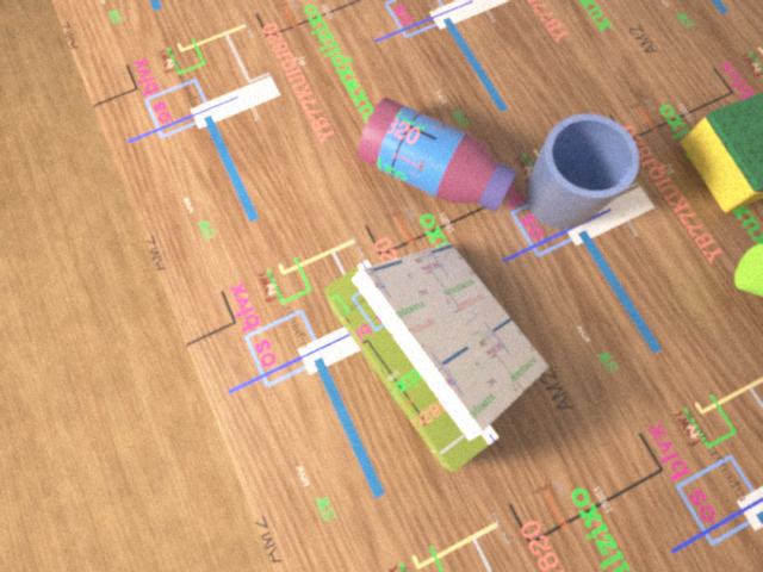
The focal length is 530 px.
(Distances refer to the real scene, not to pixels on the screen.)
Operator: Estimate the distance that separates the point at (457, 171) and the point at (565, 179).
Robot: 3.6in.
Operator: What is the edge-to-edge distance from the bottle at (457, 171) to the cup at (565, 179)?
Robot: 0.4in.
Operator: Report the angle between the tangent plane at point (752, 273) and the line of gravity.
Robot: 0°.
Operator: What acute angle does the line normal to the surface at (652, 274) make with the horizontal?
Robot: 90°.
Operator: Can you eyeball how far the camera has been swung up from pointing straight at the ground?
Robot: 16°.
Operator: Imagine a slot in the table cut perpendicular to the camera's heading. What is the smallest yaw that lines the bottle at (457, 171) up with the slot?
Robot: 28°.
